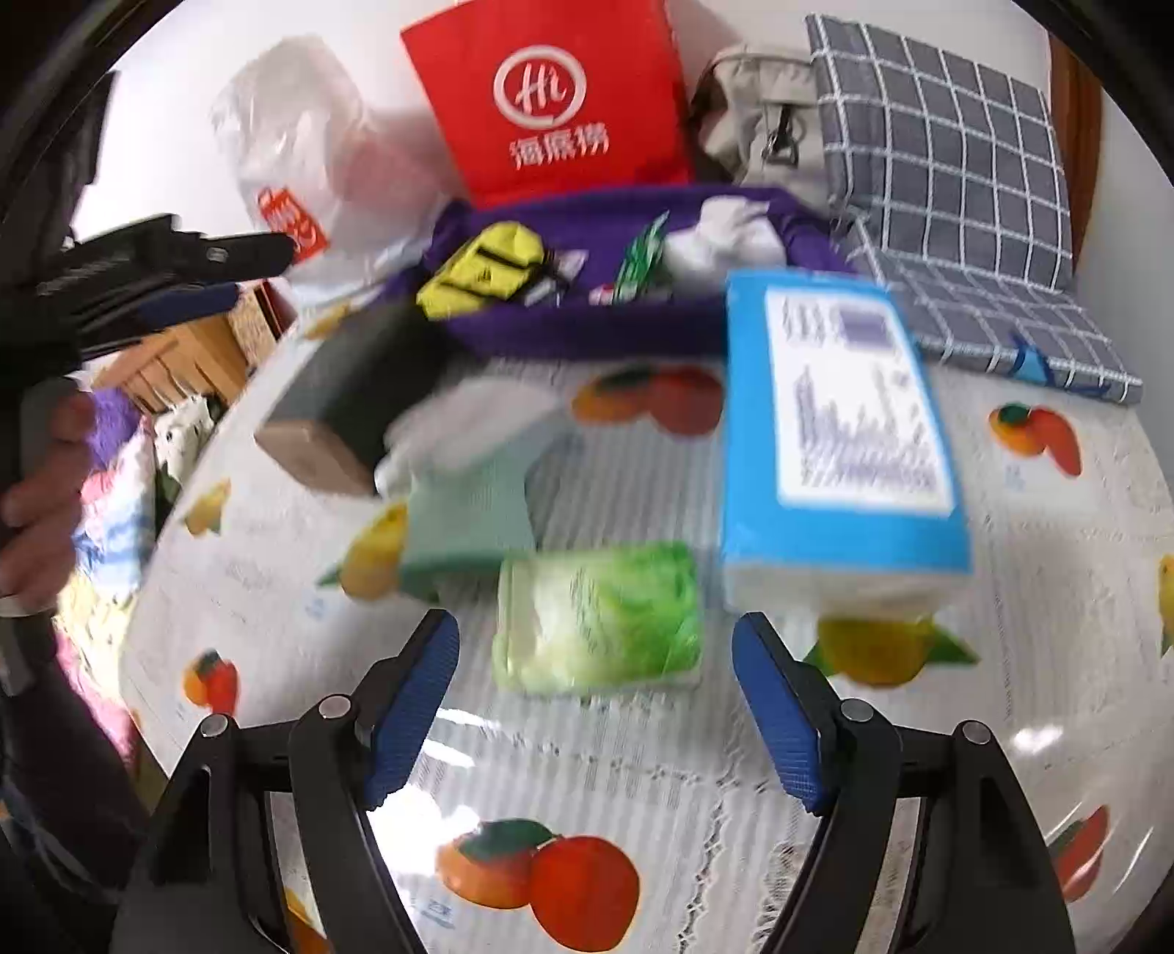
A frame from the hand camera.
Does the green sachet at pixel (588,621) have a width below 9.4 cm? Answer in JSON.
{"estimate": true}
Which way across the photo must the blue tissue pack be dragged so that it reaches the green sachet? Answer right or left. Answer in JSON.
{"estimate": "left"}
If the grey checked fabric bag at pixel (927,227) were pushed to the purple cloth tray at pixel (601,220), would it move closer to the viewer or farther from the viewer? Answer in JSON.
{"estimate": "farther"}
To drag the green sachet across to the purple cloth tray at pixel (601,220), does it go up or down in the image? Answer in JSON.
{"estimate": "up"}
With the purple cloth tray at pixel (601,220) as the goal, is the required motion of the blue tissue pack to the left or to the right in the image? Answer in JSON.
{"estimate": "left"}
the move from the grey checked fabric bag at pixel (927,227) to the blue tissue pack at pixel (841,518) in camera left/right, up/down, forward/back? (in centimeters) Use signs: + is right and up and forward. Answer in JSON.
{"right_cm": -18.8, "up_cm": -22.2, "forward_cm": -11.3}
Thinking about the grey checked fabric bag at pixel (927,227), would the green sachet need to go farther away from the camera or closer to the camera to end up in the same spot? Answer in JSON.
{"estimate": "farther"}
